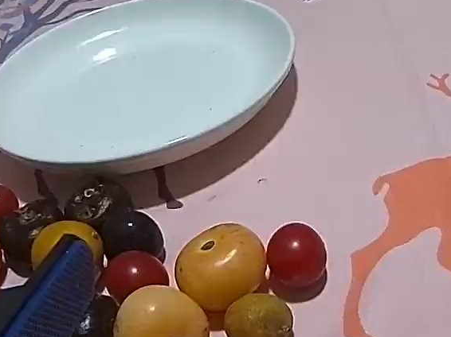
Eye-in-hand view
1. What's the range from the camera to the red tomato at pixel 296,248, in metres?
0.217
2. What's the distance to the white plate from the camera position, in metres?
0.392
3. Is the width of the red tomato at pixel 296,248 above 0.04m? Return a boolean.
False
